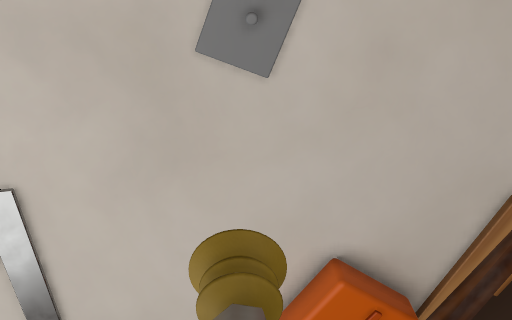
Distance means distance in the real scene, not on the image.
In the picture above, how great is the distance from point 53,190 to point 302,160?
1.231 ft

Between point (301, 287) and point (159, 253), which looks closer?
point (159, 253)

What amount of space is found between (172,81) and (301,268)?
38.7 cm

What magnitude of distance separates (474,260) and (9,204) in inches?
29.65

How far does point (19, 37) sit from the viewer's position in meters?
0.611

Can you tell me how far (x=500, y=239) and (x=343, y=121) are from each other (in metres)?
0.353

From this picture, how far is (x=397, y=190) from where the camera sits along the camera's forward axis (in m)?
0.759

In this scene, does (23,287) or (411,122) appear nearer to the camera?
(411,122)

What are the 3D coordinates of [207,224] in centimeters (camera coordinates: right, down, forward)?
(-7.7, 10.3, 76.3)

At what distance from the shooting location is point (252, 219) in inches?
30.11

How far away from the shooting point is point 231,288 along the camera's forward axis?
0.105 meters

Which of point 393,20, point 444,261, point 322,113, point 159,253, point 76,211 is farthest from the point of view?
point 444,261

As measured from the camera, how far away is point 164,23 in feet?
2.022

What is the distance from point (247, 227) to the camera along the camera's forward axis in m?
0.771

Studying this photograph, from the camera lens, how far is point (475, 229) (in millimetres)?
806

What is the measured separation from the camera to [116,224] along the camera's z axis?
751 mm

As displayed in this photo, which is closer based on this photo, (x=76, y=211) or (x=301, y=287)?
(x=76, y=211)

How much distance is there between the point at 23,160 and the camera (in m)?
0.690

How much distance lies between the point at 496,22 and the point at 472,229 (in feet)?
1.129

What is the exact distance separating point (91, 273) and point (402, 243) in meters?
0.521

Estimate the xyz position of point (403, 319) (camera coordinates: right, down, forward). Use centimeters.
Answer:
(24.4, 26.4, 79.4)

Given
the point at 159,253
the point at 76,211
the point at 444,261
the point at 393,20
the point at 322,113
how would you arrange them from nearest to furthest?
the point at 393,20 → the point at 322,113 → the point at 76,211 → the point at 159,253 → the point at 444,261

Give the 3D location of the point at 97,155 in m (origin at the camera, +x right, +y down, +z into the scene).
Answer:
(-0.230, -0.007, 0.694)
